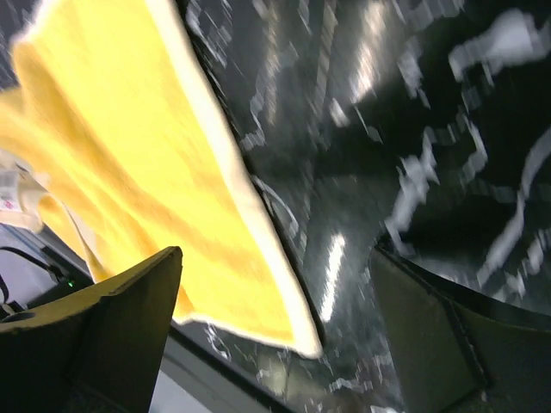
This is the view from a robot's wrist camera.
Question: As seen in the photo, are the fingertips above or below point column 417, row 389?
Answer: above

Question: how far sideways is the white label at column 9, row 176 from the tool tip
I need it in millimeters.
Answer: left 285mm

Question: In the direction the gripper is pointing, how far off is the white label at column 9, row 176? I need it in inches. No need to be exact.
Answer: about 7in

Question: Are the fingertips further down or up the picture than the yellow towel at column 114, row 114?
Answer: down

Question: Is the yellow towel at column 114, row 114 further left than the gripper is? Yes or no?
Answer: yes

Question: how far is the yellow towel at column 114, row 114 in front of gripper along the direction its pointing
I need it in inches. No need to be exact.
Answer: about 4in

